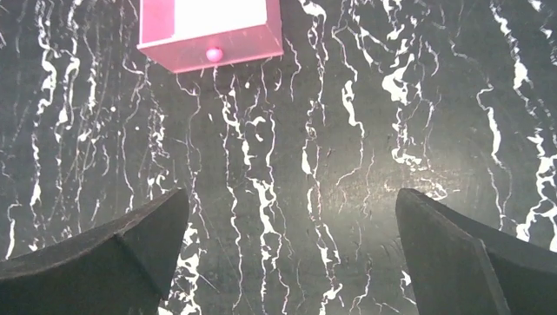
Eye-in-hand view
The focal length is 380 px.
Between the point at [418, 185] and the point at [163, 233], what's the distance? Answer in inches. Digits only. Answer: 12.5
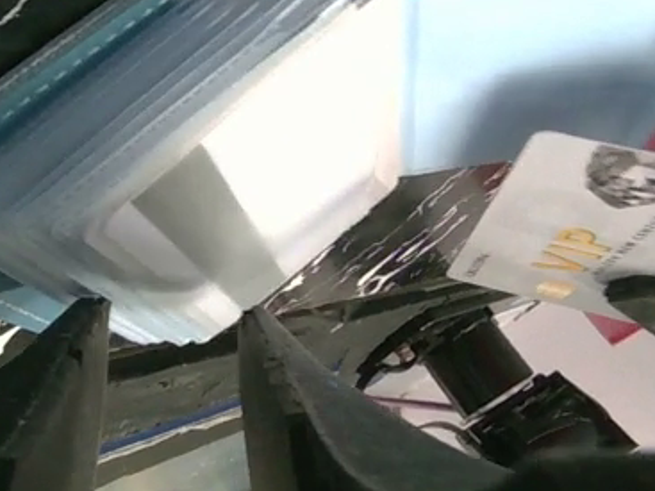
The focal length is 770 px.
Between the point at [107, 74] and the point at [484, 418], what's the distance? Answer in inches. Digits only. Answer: 20.6
